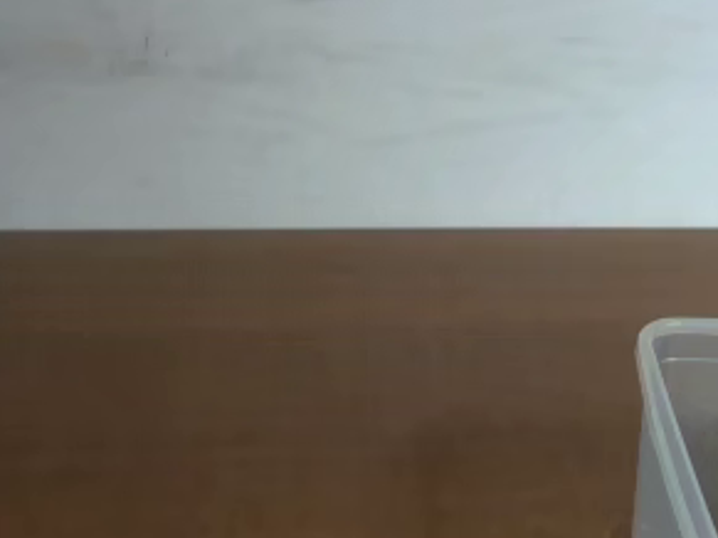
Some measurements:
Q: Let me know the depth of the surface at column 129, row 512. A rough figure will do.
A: About 36 centimetres
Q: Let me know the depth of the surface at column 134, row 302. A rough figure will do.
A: About 54 centimetres
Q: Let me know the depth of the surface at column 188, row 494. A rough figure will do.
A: About 37 centimetres
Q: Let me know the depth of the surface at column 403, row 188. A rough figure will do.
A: About 63 centimetres
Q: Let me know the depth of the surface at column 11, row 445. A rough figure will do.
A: About 41 centimetres
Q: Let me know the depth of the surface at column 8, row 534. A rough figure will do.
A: About 35 centimetres
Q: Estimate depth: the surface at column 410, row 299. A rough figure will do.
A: About 53 centimetres
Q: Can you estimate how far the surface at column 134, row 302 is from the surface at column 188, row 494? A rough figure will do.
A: About 20 centimetres
